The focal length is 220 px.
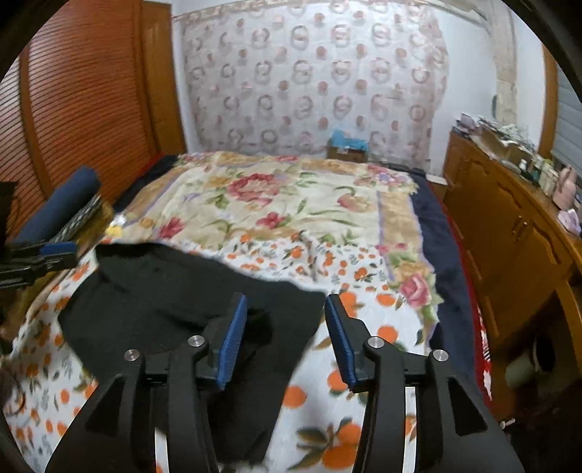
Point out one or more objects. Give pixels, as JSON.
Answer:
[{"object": "orange-print bedspread", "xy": [364, 393]}]

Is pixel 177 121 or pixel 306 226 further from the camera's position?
pixel 177 121

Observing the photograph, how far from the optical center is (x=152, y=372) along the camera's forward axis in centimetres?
6.0

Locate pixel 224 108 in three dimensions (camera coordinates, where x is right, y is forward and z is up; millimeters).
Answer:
(-552, 1751, 1222)

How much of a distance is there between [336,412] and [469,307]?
0.58m

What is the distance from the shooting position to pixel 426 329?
0.44 meters

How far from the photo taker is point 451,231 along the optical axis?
2.342 feet

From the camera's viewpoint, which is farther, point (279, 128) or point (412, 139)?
point (279, 128)

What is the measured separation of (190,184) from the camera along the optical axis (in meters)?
1.04

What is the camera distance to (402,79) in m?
1.21

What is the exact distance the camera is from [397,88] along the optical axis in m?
1.28

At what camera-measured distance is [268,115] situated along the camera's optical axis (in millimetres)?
1719

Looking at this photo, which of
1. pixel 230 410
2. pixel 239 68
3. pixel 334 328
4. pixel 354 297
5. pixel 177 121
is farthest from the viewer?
pixel 177 121

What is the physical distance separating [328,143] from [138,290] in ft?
5.98

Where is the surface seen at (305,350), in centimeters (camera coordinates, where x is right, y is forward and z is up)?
(1.9, 18.7, -10.0)

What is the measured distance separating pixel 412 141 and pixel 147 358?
2.01 meters

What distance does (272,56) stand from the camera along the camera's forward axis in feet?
4.47

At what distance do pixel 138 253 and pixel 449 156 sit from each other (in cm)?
214.1
